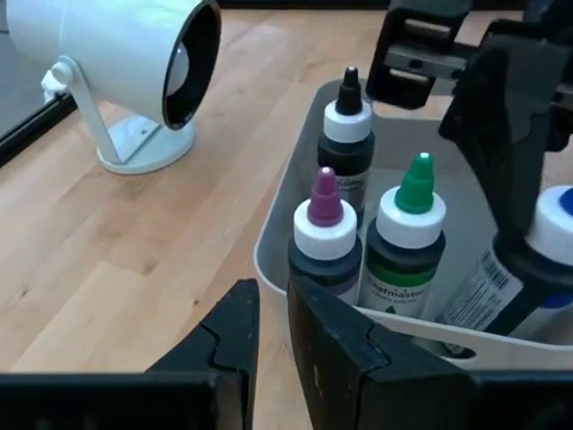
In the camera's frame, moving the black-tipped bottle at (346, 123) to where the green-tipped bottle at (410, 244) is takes 1.1 cm right, 6.5 cm down and 5.5 cm back.
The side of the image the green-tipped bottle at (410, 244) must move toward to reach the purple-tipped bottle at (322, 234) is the left.
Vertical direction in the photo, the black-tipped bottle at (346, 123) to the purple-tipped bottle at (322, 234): down.
